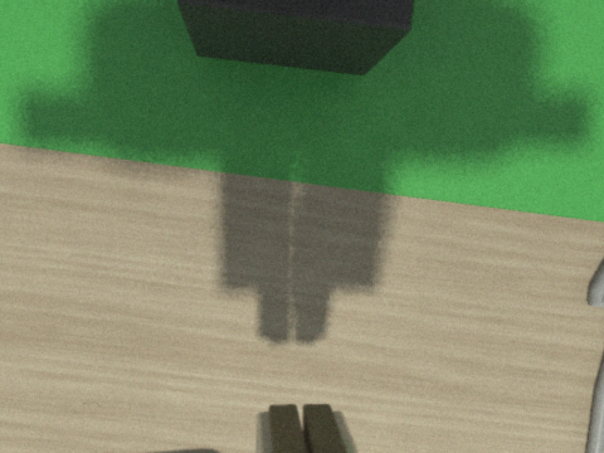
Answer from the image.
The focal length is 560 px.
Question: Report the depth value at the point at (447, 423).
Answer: 6.9 inches

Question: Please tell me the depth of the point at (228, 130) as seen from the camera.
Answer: 6.5 inches

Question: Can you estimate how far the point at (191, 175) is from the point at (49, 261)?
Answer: 1.9 inches

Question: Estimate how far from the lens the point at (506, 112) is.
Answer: 6.8 inches

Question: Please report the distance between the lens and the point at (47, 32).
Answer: 6.2 inches

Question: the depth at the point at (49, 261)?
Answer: 6.3 inches

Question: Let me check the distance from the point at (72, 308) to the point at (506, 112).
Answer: 5.6 inches

